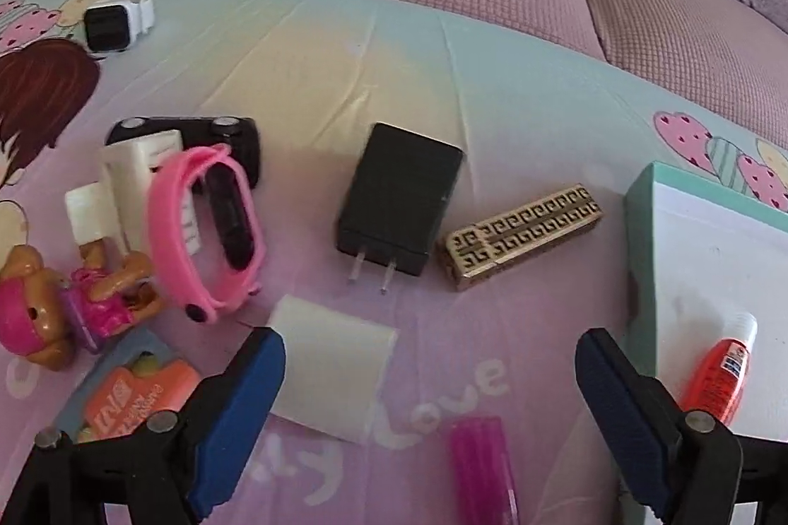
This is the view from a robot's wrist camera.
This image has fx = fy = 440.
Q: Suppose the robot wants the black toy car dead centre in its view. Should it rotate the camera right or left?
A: left
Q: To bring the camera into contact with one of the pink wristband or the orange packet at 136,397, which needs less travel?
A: the orange packet
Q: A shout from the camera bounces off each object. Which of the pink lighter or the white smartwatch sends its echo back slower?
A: the white smartwatch
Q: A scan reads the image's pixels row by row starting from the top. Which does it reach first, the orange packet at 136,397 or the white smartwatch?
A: the white smartwatch
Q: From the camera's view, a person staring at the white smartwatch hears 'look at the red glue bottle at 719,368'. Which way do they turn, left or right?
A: right
